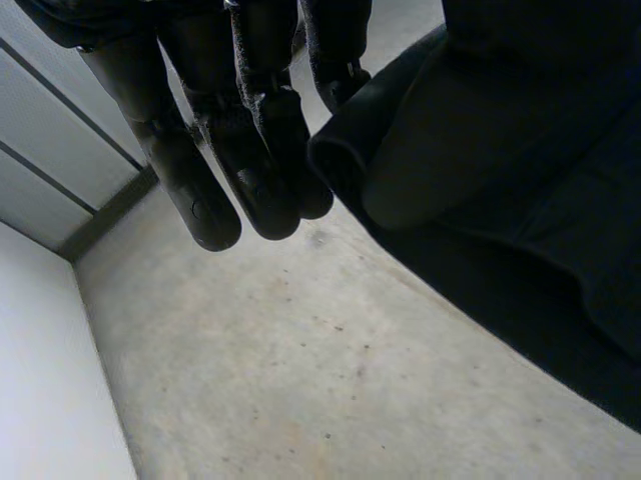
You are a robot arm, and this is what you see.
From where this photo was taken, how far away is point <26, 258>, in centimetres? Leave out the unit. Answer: 104.9
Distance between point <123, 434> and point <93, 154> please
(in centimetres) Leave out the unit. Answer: 82.1
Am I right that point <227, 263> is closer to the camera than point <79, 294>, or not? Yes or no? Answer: yes
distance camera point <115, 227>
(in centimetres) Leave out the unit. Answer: 125.4
